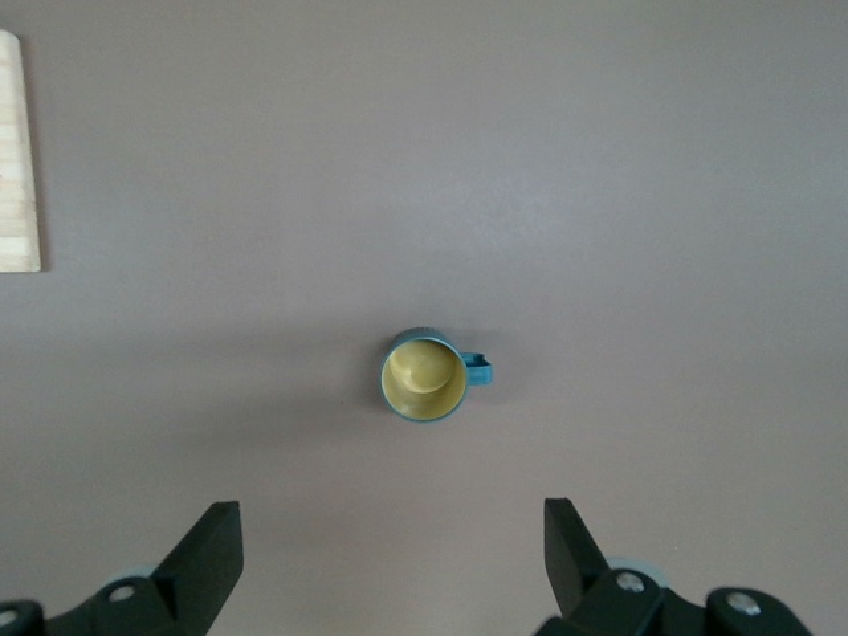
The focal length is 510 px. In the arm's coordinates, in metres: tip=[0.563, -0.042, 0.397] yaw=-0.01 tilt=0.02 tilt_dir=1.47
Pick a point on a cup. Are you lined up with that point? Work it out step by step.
Cup: at (425, 374)
Going straight down, the gripper lands at: (413, 339)
Offset right in the picture ≈ 0.013 m
Offset up in the picture ≈ -0.039 m
Picture right, in the arm's axes = (cos(yaw), sin(yaw)) = (cos(-0.01), sin(-0.01)) = (1.000, -0.010)
Picture up, in the arm's axes = (-sin(yaw), cos(yaw)) = (0.010, 1.000)
Move = offset right * picture right + offset up * picture up = 0.013 * (1.000, -0.010) + (-0.039) * (0.010, 1.000) = (0.013, -0.039) m
Goal = tip + move = (0.563, -0.042) + (0.013, -0.039) = (0.576, -0.081) m
Length of the move = sqrt(0.013^2 + (-0.039)^2) = 0.041 m
Lined up (within 0.02 m)? 0.041 >= 0.02, so no
